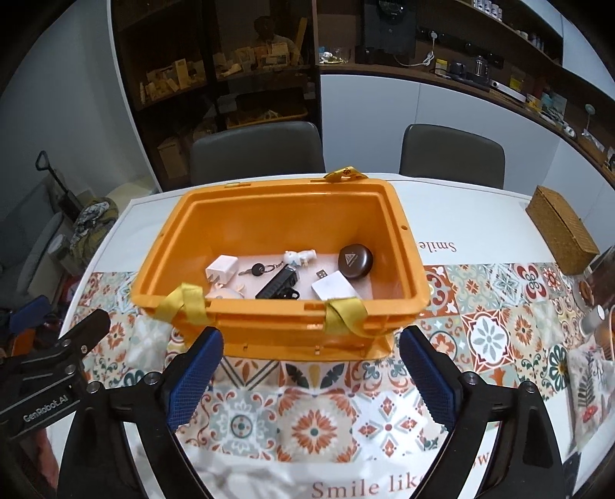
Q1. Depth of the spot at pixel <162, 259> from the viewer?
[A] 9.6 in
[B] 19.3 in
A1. [A]

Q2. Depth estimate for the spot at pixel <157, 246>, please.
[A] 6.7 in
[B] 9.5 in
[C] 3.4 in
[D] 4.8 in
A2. [B]

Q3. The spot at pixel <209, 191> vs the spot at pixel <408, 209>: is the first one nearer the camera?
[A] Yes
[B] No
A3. [A]

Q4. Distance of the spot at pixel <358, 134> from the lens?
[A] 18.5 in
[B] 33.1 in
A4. [B]

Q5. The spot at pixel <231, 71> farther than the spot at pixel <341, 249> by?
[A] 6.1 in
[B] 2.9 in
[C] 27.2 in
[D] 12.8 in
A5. [D]

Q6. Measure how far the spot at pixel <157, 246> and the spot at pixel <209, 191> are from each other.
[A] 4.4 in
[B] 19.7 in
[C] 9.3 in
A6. [A]

